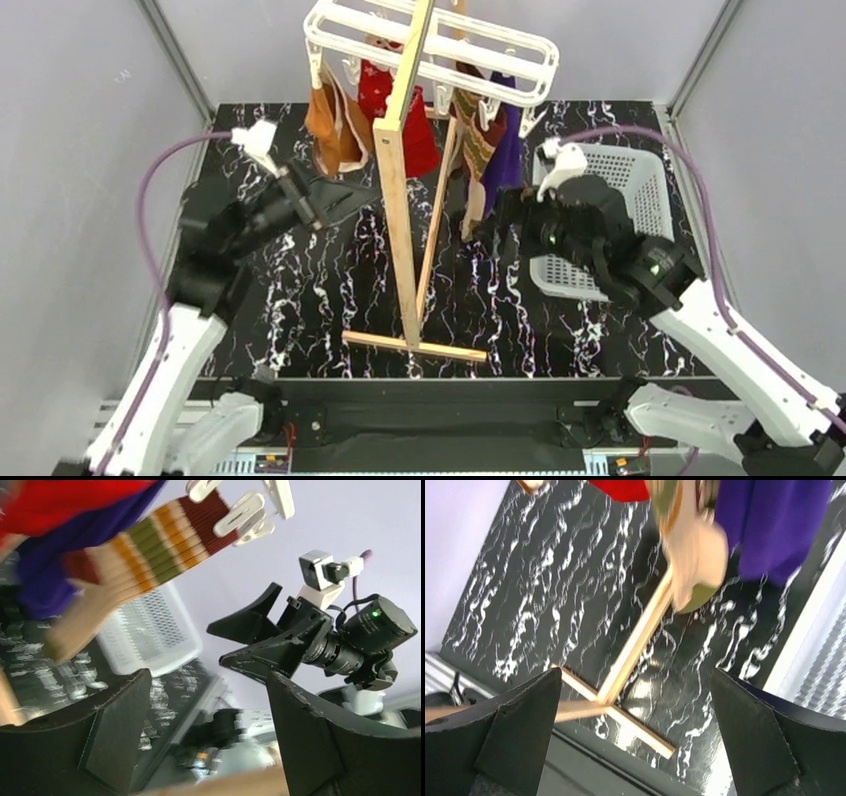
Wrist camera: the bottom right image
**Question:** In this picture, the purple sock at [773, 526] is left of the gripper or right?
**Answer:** Should be right.

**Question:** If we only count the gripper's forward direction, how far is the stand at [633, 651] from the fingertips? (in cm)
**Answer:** 18.8 centimetres along the approach axis.

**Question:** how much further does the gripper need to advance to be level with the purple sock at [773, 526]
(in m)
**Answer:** 0.187 metres more.

